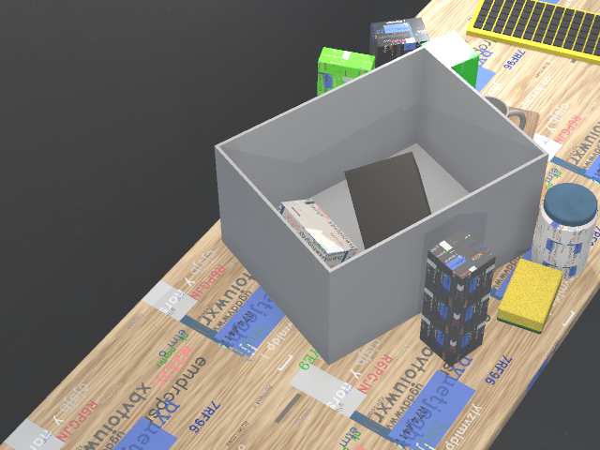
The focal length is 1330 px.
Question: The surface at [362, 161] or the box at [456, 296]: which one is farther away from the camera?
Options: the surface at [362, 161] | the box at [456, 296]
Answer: the surface at [362, 161]

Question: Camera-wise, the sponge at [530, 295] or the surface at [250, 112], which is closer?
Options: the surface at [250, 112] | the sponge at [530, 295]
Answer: the sponge at [530, 295]

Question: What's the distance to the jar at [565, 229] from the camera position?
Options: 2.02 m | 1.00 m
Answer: 2.02 m

